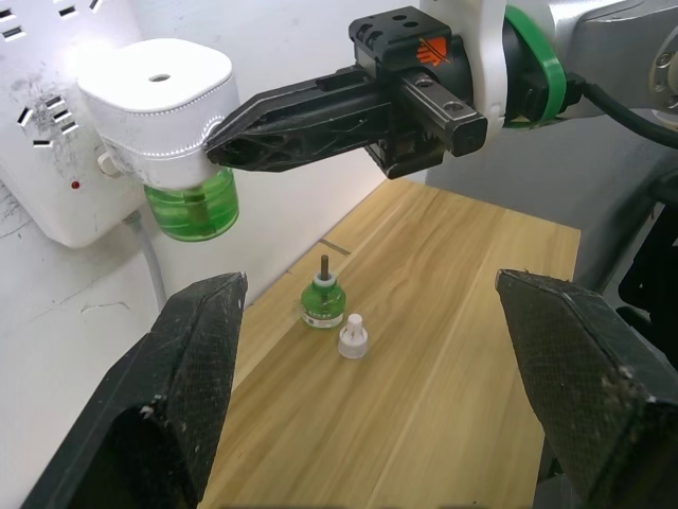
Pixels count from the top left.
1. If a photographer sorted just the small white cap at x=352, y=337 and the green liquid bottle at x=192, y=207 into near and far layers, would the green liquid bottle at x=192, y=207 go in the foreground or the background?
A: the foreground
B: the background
A
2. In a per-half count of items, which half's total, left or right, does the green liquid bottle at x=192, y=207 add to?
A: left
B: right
A
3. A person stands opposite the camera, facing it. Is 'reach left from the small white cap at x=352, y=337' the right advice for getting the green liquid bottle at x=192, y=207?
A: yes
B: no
B
